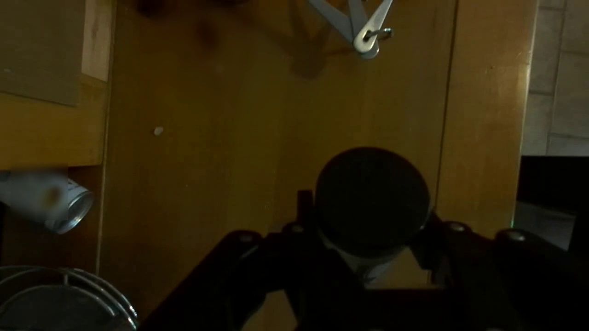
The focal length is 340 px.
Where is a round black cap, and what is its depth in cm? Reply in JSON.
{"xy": [371, 190], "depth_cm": 13.2}
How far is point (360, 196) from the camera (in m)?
0.131
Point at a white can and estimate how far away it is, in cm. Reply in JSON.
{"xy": [42, 194], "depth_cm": 26.2}
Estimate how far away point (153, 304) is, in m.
0.311
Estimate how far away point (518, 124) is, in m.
0.323
